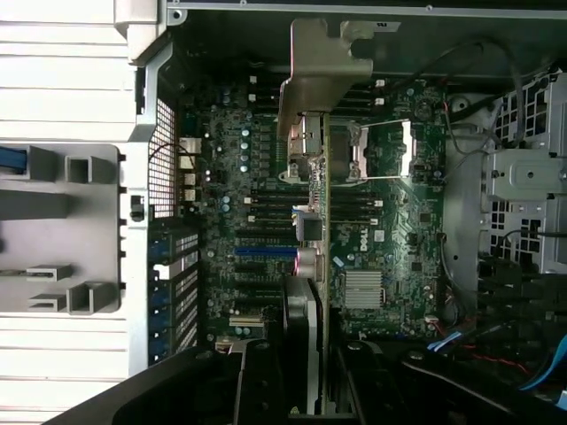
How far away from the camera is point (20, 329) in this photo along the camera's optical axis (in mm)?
433

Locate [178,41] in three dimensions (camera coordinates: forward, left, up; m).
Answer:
(0.283, 0.085, 0.144)

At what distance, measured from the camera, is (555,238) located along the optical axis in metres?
0.33

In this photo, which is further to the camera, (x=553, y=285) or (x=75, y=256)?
(x=75, y=256)

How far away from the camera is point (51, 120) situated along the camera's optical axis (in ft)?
1.40

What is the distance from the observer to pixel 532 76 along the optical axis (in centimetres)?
39.1

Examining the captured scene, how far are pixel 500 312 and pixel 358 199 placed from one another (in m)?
0.18

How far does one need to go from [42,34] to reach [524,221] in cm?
59.6

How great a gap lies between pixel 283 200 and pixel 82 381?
0.34 metres

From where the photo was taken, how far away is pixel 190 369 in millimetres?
91

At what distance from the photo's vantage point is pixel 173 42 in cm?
27.4

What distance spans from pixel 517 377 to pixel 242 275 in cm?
30.5

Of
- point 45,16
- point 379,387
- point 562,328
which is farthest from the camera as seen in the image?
point 45,16

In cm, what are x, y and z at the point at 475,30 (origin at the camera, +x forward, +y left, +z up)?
(29.2, -16.3, 15.8)

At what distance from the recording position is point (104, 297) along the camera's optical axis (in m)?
0.41

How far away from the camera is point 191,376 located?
89 mm

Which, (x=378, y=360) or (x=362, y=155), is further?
(x=362, y=155)
